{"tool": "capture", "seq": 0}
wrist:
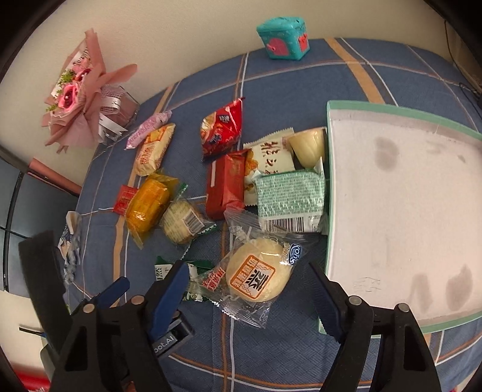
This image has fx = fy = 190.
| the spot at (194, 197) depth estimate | 23.4 cm. |
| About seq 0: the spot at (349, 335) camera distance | 4.9 cm. |
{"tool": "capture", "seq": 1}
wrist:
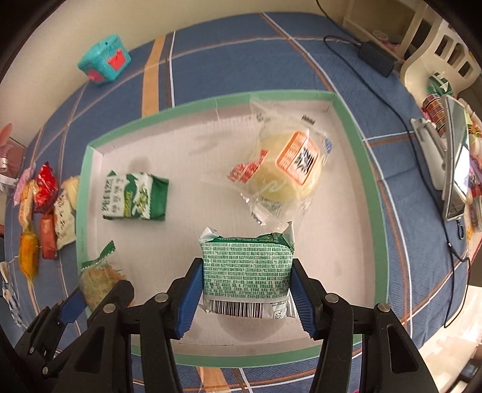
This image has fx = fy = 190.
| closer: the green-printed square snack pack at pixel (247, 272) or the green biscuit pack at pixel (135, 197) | The green-printed square snack pack. |
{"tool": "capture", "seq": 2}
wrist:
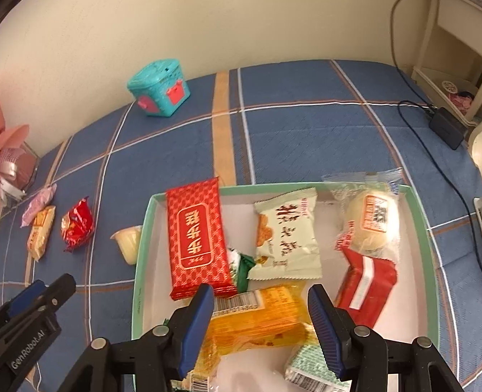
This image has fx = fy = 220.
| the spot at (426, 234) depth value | 15.9 cm. |
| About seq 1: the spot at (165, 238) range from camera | 15.7 cm. |
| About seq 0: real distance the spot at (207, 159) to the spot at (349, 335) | 24.6 cm. |
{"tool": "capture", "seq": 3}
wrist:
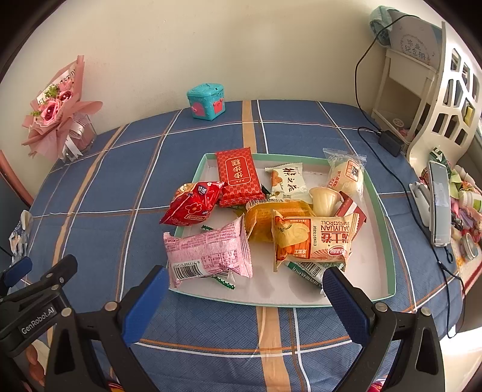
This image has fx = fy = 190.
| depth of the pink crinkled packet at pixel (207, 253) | 17.0 cm. |
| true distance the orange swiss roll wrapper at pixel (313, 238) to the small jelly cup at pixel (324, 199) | 8.6 cm. |
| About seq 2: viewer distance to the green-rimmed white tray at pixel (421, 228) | 16.7 cm. |
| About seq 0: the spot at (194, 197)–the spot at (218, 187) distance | 6.5 cm. |
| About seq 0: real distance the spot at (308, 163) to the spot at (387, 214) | 9.5 cm. |
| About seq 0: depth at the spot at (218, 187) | 18.2 cm. |
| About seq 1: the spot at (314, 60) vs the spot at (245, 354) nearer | The spot at (245, 354). |
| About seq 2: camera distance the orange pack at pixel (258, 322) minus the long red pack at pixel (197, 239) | -5.7 cm. |
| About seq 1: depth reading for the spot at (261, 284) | 10.6 cm. |
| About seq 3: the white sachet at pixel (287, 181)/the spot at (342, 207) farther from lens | The white sachet at pixel (287, 181). |
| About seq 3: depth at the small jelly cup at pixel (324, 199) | 23.7 cm. |
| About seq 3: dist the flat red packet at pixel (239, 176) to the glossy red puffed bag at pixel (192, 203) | 8.4 cm. |
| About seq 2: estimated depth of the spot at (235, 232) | 22.5 cm. |
